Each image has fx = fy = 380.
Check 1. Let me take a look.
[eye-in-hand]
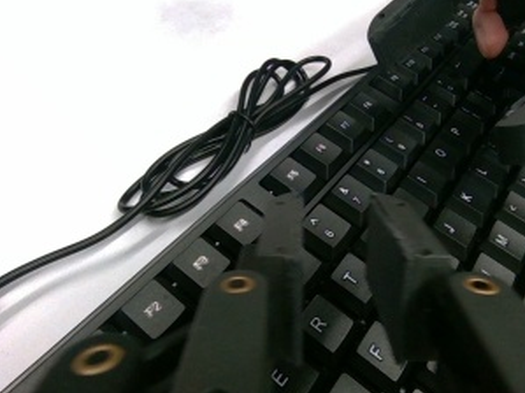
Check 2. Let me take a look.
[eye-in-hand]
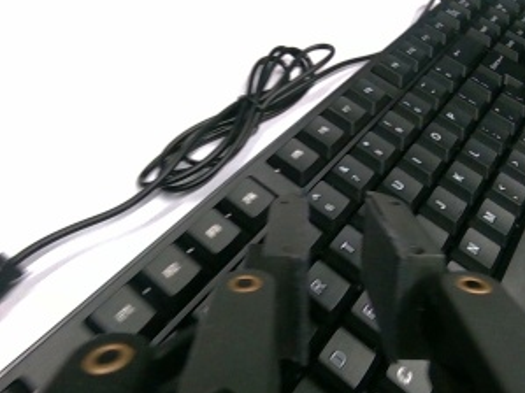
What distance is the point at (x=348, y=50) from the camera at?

0.235 m.

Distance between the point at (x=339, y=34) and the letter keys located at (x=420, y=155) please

The distance is about 0.123 m.

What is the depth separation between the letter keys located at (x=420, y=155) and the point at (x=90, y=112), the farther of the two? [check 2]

0.032 m behind.

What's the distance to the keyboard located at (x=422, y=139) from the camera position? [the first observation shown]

0.161 m.

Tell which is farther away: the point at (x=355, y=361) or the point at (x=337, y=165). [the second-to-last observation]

Probably the point at (x=337, y=165).

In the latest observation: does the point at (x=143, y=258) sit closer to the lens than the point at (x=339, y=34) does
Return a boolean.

True

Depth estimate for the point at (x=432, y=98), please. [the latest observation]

Looks like 0.183 m.

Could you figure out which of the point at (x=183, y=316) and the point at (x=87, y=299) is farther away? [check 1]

The point at (x=87, y=299) is further away.

